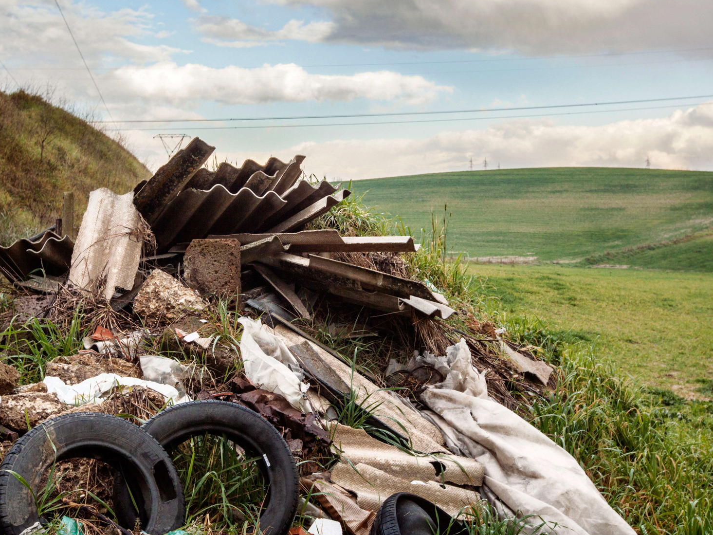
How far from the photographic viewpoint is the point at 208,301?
4351mm

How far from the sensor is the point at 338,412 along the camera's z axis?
12.5 feet

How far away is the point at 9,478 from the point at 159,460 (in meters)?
0.60

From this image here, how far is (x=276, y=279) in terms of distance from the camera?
4.98 metres

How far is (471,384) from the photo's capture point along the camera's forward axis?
4.62 m

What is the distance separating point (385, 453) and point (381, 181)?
44483 mm

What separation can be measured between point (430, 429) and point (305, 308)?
1.58 meters

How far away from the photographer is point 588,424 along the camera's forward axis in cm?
530

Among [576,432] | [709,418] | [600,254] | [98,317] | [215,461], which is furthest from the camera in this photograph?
[600,254]

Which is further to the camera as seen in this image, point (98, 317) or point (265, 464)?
point (98, 317)

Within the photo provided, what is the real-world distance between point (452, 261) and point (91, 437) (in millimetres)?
6131

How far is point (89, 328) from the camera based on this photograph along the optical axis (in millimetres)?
3964

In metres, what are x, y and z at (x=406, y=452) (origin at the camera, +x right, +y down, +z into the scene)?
(0.33, 1.26, 3.63)

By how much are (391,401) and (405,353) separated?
0.91 meters

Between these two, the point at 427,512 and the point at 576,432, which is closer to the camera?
the point at 427,512

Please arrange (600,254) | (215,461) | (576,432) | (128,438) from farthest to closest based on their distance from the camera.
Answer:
(600,254) > (576,432) > (215,461) > (128,438)

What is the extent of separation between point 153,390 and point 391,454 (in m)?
1.57

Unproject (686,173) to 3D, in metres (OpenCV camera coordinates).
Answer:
(26.22, -7.54, 43.03)

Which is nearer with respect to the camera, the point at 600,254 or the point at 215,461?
the point at 215,461

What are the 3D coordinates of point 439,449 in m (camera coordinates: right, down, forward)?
(0.59, 1.30, 3.83)

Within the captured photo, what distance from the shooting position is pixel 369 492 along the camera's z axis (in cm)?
317

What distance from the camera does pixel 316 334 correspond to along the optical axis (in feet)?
15.6

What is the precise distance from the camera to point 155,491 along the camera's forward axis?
237cm
